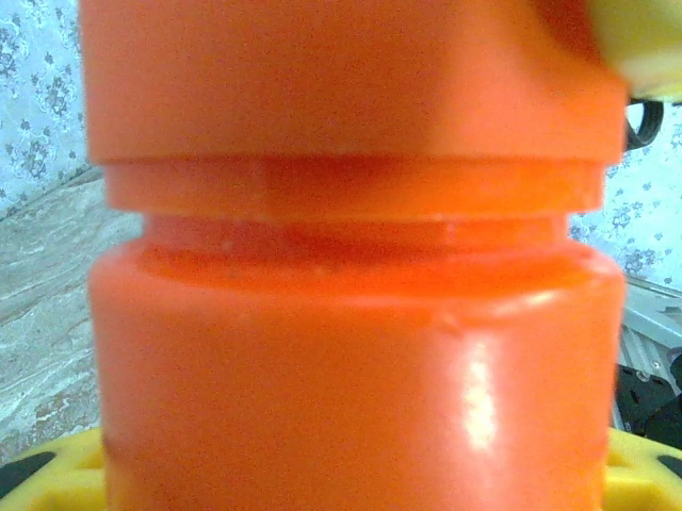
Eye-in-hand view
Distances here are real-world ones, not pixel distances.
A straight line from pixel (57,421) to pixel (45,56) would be 43.1 cm long.
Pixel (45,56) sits 50.0 cm from the camera.
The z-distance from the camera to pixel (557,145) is 4.8 cm.
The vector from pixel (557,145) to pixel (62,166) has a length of 67.9 cm.
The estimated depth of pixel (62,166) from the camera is 57.2 cm.
